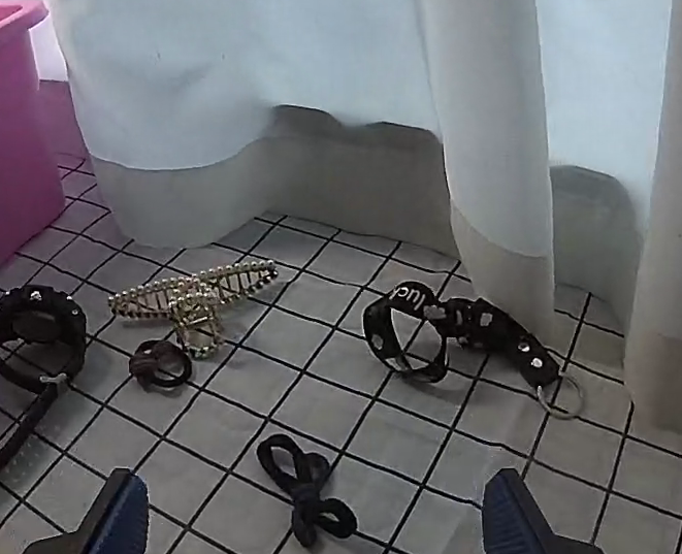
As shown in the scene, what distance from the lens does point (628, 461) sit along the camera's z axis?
1.027ft

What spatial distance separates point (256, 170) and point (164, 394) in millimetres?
184

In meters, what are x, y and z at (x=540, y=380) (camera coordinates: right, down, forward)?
(0.115, 0.058, 0.348)

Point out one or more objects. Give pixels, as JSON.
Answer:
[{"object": "hair tie", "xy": [307, 494]}]

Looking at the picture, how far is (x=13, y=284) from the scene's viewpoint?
448 mm

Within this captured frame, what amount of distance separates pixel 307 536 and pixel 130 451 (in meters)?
0.12

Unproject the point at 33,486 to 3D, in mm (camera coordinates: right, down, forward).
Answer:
(-175, 117, 317)

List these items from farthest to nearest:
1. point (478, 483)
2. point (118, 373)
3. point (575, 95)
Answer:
point (118, 373)
point (575, 95)
point (478, 483)

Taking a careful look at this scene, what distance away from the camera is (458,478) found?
1.030ft

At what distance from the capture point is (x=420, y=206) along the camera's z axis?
439mm

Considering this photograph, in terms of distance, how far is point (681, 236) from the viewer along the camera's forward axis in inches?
10.21

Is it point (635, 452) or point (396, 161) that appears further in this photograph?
point (396, 161)

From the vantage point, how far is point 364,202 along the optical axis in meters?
0.46

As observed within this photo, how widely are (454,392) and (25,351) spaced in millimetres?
285

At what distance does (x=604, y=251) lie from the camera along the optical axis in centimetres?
39.0

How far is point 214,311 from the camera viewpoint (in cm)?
38.9

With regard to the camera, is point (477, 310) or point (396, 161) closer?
point (477, 310)

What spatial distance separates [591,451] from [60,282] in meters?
0.38
